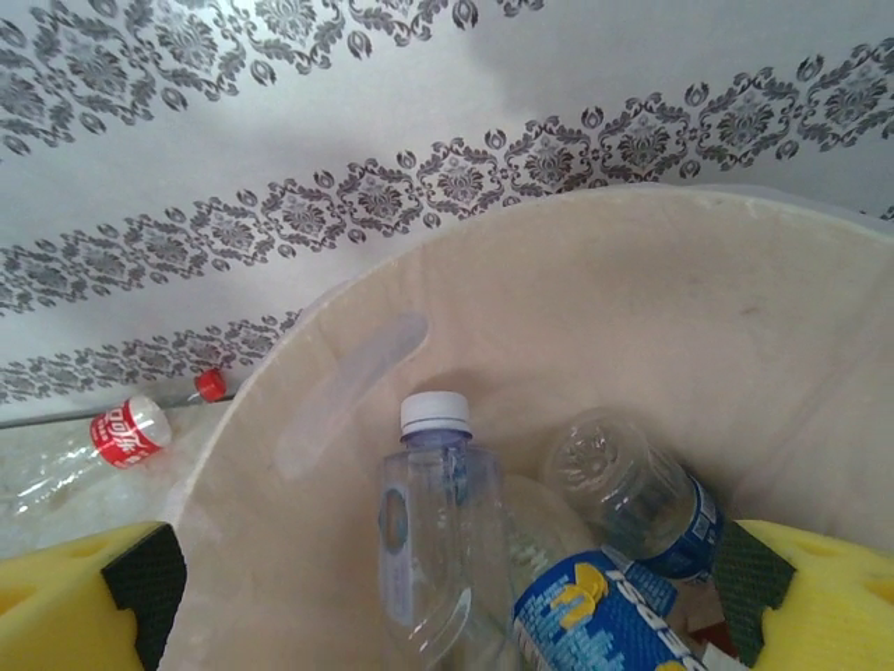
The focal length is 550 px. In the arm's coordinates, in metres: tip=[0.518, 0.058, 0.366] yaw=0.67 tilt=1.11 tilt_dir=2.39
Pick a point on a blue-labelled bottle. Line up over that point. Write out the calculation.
Blue-labelled bottle: pixel (636, 496)
Spot straight below the gripper: (561, 661)
Error right in the image ≈ 0.044 m
Error up in the image ≈ 0.083 m
Image right, in the arm's axes = (cos(yaw), sin(yaw)) = (cos(0.67), sin(0.67)) = (0.784, 0.621)
Image up, in the arm's axes = (-sin(yaw), cos(yaw)) = (-0.621, 0.784)
Move = error right × image right + error up × image up = 0.044 × (0.784, 0.621) + 0.083 × (-0.621, 0.784) = (-0.017, 0.092) m
Goal = tip + move = (0.518, 0.058) + (-0.017, 0.092) = (0.501, 0.150) m
Distance to move = √((-0.017)² + 0.092²) = 0.094 m
Lined up already (within 0.02 m)? 0.094 ≥ 0.02, so no
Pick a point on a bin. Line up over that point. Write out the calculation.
Bin: pixel (587, 294)
Spot straight below the gripper: (561, 661)
Error right in the image ≈ 0.035 m
Error up in the image ≈ 0.132 m
Image right, in the arm's axes = (cos(yaw), sin(yaw)) = (cos(0.67), sin(0.67)) = (0.784, 0.621)
Image up, in the arm's axes = (-sin(yaw), cos(yaw)) = (-0.621, 0.784)
Move = error right × image right + error up × image up = 0.035 × (0.784, 0.621) + 0.132 × (-0.621, 0.784) = (-0.055, 0.125) m
Goal = tip + move = (0.518, 0.058) + (-0.055, 0.125) = (0.463, 0.183) m
Distance to move = √((-0.055)² + 0.125²) = 0.137 m
Lined up already (within 0.02 m)? 0.137 ≥ 0.02, so no
